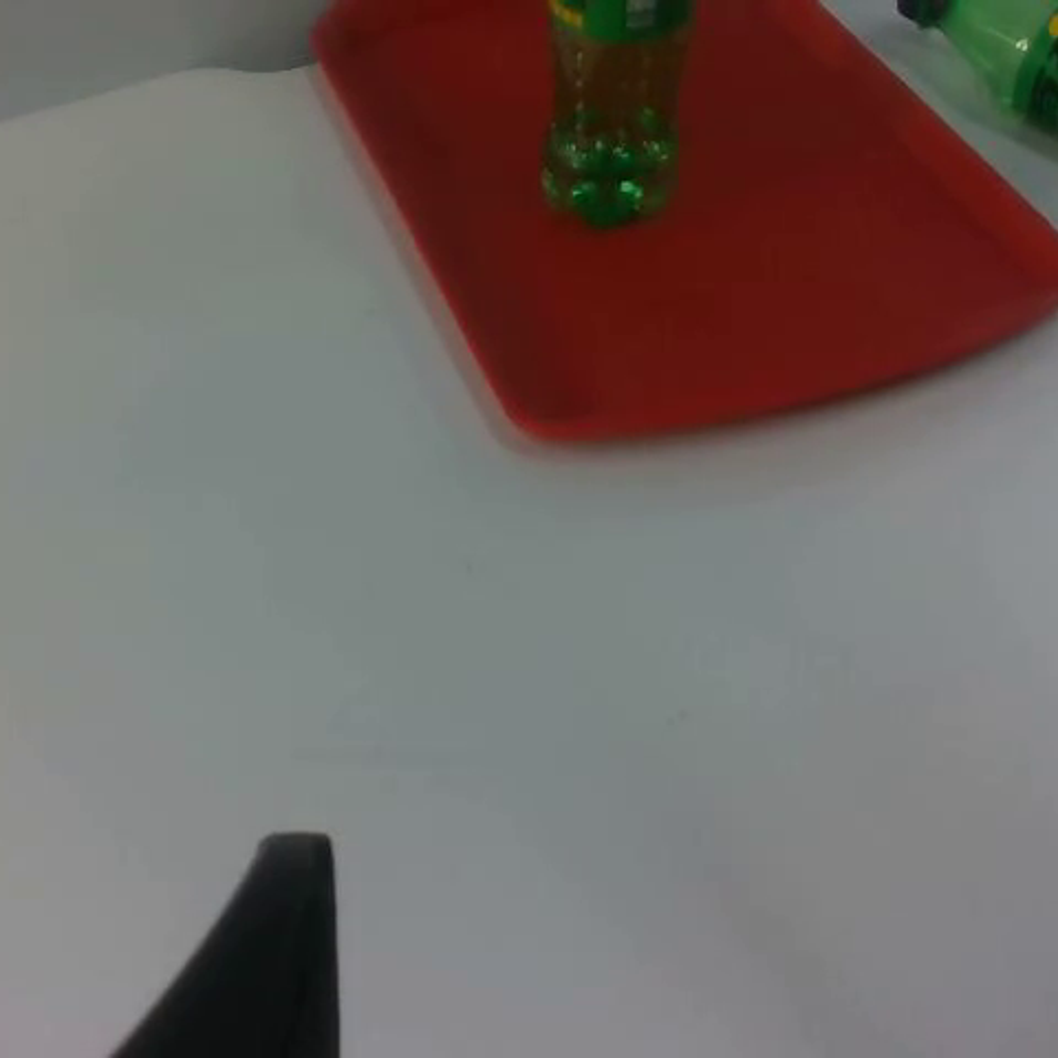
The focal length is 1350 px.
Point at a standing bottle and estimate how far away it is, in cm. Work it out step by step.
Location: (613, 109)
Opposite edges: (555, 110), (678, 116)
Size in the image = sqrt((678 - 555)**2 + (116 - 110)**2) = 123 px
True size ~ 5.5 cm
Depth = focal length * true size / size in the image = 1350 * 5.5 / 123 = 60.4 cm
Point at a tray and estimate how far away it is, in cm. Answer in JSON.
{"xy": [803, 287], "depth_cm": 58.9}
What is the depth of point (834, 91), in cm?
68.2
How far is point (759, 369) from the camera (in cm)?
55.9
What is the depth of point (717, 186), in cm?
63.9
